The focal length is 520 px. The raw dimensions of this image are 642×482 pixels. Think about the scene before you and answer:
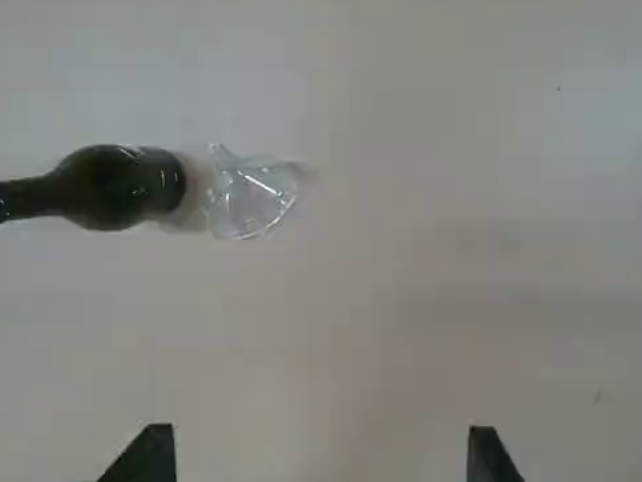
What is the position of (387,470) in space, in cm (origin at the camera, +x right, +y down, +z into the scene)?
(9.0, 31.3, 68.2)

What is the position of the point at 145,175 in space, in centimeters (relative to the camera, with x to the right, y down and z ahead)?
(-17.3, -6.5, 52.5)

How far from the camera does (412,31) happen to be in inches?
23.58

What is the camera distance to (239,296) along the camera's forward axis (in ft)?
2.158

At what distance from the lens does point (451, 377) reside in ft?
2.156

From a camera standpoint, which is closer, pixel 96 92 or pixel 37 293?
pixel 96 92

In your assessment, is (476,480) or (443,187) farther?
(443,187)

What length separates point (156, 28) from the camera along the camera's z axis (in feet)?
2.022

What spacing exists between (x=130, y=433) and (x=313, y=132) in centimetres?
46.5

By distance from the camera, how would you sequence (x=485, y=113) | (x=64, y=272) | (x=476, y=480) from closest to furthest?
(x=476, y=480)
(x=485, y=113)
(x=64, y=272)

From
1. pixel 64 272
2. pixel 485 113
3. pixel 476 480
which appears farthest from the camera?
pixel 64 272

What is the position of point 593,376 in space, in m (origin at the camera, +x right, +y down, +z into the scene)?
(0.358, 0.177, 0.646)

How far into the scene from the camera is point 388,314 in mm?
650

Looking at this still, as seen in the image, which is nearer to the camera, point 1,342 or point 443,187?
point 443,187

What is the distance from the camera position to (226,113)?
24.63 inches

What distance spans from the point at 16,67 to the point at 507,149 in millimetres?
586

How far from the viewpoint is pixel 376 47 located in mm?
604

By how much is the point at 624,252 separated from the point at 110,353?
2.190 ft

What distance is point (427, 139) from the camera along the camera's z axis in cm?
61.6

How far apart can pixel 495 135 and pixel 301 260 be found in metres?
0.279

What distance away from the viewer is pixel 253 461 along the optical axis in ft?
2.266

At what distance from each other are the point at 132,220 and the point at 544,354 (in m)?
0.518

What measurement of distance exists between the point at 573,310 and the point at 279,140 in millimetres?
425
